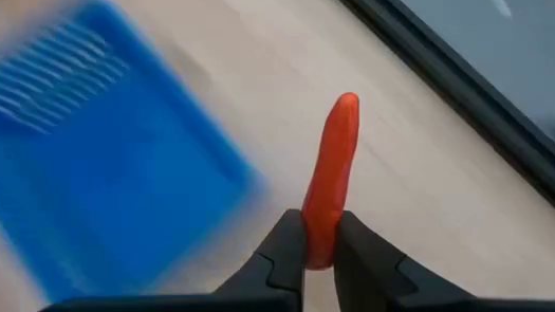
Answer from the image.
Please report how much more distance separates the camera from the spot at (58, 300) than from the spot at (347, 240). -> 80mm.
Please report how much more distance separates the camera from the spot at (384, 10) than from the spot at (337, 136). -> 142mm.
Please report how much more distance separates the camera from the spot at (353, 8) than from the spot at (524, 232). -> 48mm.
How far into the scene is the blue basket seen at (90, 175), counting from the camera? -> 234mm.
